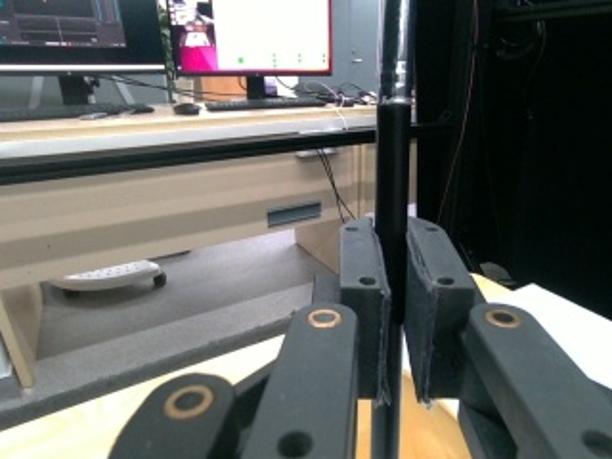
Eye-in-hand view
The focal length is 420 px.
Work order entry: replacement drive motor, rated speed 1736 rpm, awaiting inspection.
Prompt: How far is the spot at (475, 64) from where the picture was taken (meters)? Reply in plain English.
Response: The spot at (475, 64) appears at a camera distance of 1.23 m.

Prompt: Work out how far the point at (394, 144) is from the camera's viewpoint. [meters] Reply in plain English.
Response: From the viewpoint of this photo, the point at (394, 144) is 0.09 m away.

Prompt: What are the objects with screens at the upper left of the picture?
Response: Computer monitors

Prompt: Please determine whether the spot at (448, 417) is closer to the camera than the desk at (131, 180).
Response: yes

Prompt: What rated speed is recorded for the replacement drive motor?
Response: 1736 rpm

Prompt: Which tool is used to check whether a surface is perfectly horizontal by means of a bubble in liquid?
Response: A spirit level

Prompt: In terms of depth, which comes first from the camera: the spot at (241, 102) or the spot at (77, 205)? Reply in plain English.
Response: In the depth comparison of the spot at (241, 102) and the spot at (77, 205), the closer one is the spot at (77, 205).

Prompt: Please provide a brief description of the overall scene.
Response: A black two-jawed gripper is in the foreground, with a dark vertical rod between its jaws and a light wooden surface below. Behind it stands a pale desk holding two monitors, keyboards and a mouse. The floor is grey, and the right side of the view is largely black.

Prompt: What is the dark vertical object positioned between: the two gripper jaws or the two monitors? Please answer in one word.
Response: Jaws

